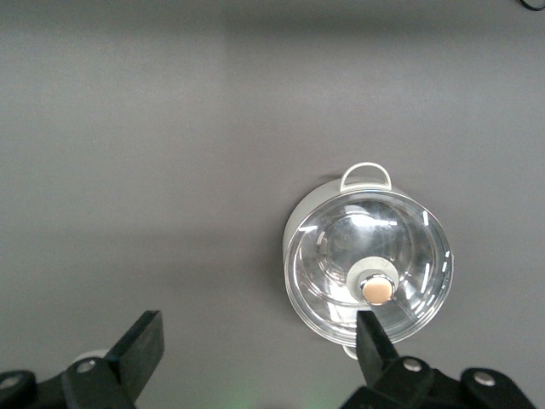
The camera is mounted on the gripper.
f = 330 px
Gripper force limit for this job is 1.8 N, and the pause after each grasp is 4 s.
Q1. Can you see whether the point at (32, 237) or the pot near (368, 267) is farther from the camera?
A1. point at (32, 237)

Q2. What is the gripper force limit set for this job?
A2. 1.8 N

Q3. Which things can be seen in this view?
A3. A pot with a clear lid, black gripper fingers, a grey surface

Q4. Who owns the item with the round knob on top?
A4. The photo can't tell us who owns it.

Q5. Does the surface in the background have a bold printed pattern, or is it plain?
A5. It is plain, with no bold printed pattern.

